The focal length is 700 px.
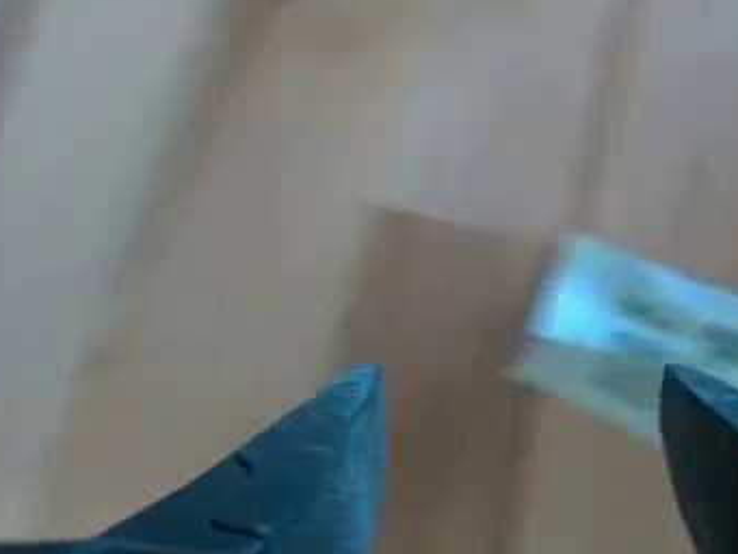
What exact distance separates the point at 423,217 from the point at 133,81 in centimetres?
7.3

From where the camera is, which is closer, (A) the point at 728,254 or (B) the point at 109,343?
(A) the point at 728,254

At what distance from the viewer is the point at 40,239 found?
0.532 ft

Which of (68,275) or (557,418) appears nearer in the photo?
(557,418)

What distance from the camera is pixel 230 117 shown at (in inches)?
6.13

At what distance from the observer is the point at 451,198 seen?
0.141 metres

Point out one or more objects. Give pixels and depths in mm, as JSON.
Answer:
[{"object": "single packet", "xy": [702, 347], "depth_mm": 122}]

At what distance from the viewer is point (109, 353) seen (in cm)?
15.4

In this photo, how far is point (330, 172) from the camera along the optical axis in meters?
0.148

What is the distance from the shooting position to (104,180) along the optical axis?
0.527 ft

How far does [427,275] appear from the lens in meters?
0.140

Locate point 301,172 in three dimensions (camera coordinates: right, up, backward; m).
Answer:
(-0.013, 0.022, -0.150)

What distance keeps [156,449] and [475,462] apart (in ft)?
0.210

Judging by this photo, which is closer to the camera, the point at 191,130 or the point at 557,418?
the point at 557,418

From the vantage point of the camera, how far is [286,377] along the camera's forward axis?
0.143 meters

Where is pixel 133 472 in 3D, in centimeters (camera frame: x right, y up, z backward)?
(-4.6, -3.9, -14.8)

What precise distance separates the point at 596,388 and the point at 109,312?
3.97 inches

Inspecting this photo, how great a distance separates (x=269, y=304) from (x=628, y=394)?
7.3 centimetres
